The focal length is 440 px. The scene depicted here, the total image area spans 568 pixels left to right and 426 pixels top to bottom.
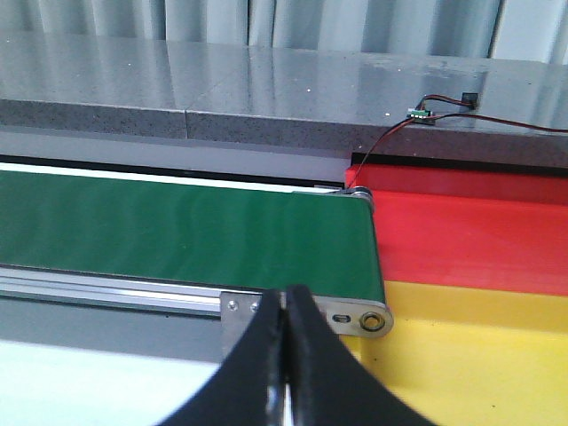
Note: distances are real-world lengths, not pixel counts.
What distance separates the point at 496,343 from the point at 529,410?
0.200 feet

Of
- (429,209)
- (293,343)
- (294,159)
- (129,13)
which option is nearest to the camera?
(293,343)

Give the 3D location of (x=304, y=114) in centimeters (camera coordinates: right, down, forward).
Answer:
(3.1, -11.4, 56.9)

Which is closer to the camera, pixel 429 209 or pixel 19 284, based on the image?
pixel 19 284

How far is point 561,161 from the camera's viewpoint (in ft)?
1.749

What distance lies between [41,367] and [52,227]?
10.6cm

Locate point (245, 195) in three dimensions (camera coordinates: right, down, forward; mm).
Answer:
(-34, -7, 416)

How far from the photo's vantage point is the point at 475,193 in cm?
57.0

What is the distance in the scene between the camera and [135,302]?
0.993ft

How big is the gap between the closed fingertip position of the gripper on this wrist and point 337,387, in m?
0.047

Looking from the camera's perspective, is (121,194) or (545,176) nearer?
(121,194)

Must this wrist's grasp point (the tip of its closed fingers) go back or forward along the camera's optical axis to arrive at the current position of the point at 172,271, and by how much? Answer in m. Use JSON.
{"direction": "forward", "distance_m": 0.190}

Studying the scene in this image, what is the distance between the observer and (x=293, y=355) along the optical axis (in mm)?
88

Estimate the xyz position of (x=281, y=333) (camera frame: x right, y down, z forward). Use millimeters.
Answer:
(0, 27, 89)

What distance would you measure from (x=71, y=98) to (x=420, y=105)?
46.5 cm

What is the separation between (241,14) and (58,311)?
895 millimetres

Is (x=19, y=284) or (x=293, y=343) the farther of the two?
(x=19, y=284)

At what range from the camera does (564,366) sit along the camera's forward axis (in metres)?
0.328

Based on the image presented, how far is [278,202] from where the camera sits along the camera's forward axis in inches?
15.95

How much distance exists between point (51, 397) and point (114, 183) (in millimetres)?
201

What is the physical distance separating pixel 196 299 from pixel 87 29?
1.095 metres

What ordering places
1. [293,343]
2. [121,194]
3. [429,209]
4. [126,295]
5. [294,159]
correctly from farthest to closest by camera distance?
[294,159] → [429,209] → [121,194] → [126,295] → [293,343]

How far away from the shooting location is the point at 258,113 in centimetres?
56.9

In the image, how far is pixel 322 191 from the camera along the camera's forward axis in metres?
0.586

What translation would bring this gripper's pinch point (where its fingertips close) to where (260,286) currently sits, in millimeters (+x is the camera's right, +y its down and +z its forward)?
(-17, 25, 179)

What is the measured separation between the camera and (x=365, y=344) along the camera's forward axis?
0.301 meters

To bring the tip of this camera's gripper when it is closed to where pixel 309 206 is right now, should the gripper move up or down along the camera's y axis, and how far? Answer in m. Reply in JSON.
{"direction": "up", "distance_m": 0.029}
